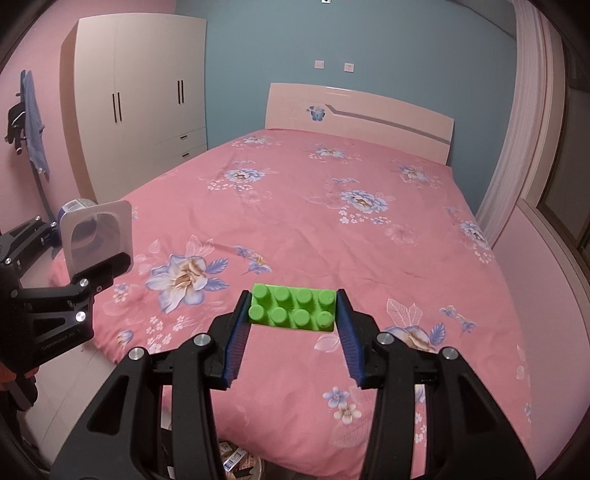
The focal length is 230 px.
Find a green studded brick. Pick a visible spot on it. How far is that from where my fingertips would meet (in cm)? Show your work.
Where the fingertips would meet: at (294, 304), depth ≈ 12.9 cm
Green studded brick: at (277, 305), depth ≈ 10.6 cm
Forward = object depth - fingertip depth = 10.6 - 12.9 = -2.3 cm
Right of the fingertips ≈ -0.8 cm
Down from the fingertips ≈ -0.6 cm
Distance = √(forward² + right² + down²) = √((-2.3)² + (-0.8)² + (-0.6)²) = 2.5 cm
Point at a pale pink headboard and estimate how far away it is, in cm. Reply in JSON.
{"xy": [375, 119], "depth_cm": 168.3}
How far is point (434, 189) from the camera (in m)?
1.18
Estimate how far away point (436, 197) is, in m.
1.09
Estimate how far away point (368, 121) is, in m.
1.72
